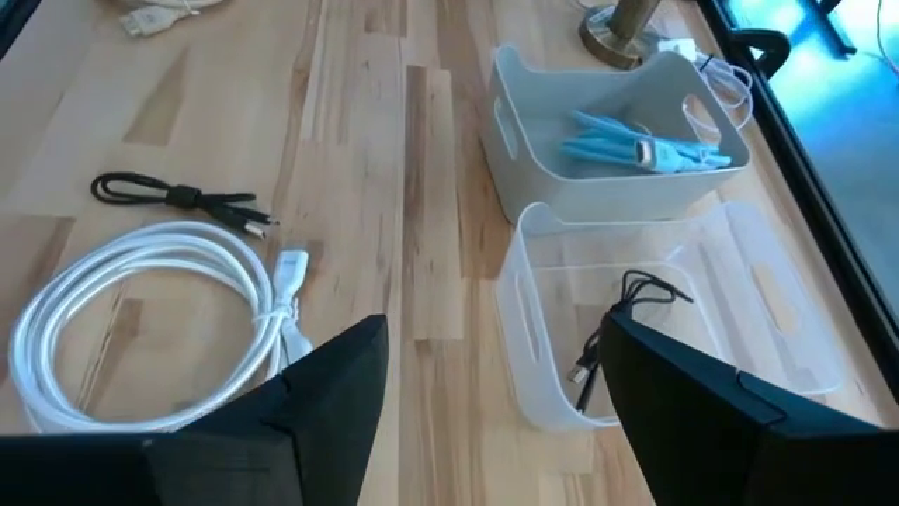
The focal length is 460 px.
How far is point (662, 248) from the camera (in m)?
0.40
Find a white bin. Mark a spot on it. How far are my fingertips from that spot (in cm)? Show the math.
Where the fingertips would meet: pixel (503, 332), depth ≈ 10.9 cm
White bin: pixel (594, 191), depth ≈ 32.3 cm
Ahead = object depth - fingertip depth = 32.3 - 10.9 = 21.4 cm
Right of the fingertips ≈ 8.6 cm
Down from the fingertips ≈ -6.3 cm
Distance = √(ahead² + right² + down²) = √(21.4² + 8.6² + (-6.3)²) = 23.9 cm
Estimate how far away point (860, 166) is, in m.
2.04
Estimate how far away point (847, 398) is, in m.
0.37
